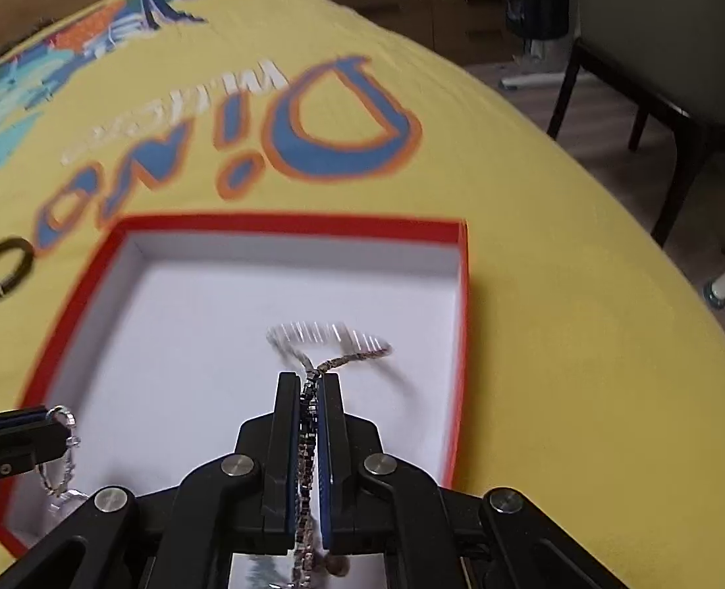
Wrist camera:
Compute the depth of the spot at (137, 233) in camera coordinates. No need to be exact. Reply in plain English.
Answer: Seen from the camera, the spot at (137, 233) lies at a depth of 22 cm.
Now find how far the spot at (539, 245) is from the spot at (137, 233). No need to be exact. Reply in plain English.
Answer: In the real scene, the spot at (137, 233) and the spot at (539, 245) are separated by 24 cm, point to point.
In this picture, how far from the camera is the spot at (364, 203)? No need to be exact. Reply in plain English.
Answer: In camera coordinates, the spot at (364, 203) has a depth of 25 cm.
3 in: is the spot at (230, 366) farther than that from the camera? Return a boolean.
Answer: true
